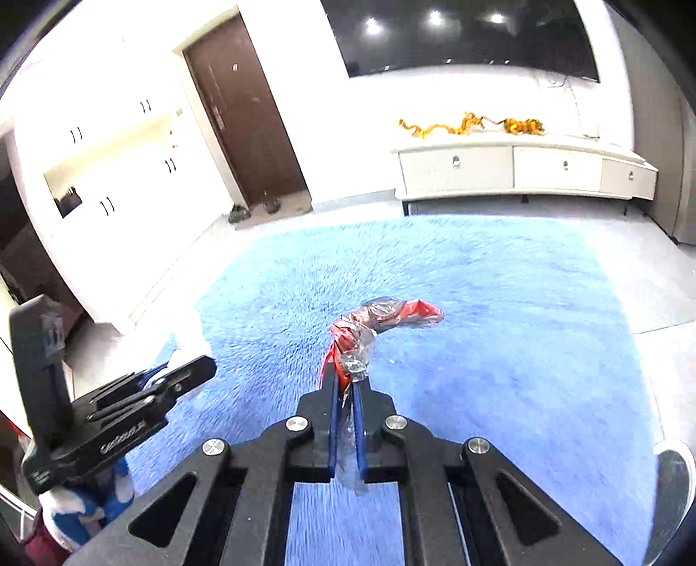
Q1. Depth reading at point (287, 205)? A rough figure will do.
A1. ~2.1 m.

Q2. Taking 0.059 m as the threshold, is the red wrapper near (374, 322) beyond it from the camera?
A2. Yes.

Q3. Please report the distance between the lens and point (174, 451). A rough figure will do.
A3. ~0.2 m.

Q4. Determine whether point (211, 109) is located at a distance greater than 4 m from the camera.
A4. No.

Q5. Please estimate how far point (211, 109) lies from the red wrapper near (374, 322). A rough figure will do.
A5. ~2.7 m.

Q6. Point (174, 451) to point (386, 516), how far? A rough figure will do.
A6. ~0.2 m.

